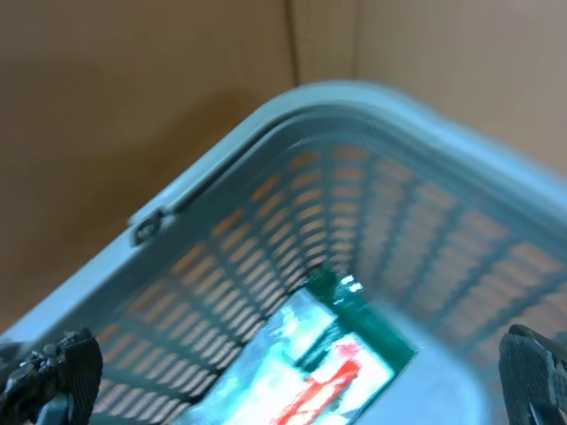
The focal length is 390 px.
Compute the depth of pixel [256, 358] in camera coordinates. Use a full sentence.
The distance between the lens and pixel [256, 358] is 387 millimeters.
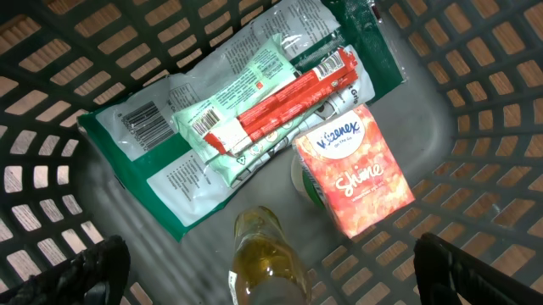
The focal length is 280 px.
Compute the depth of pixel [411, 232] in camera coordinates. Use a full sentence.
The distance between the lens and pixel [411, 232] is 224 millimeters.
